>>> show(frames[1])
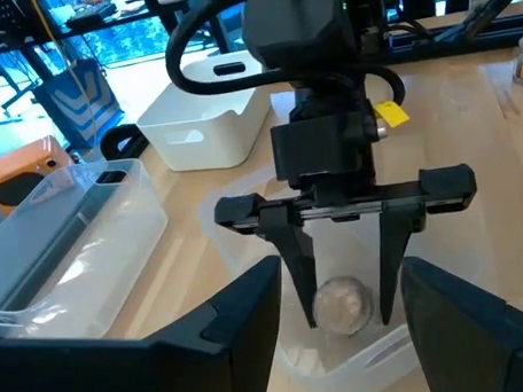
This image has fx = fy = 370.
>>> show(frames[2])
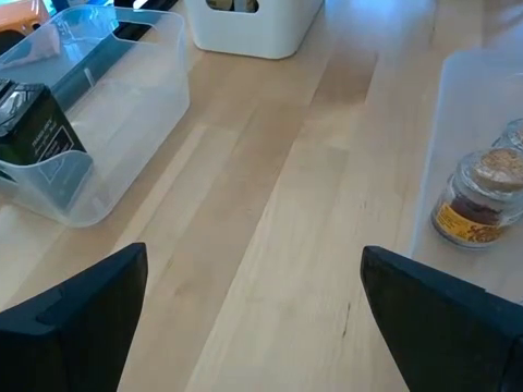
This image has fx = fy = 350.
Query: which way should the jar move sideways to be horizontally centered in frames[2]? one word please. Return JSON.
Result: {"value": "left"}
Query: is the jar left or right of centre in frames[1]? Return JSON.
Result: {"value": "right"}
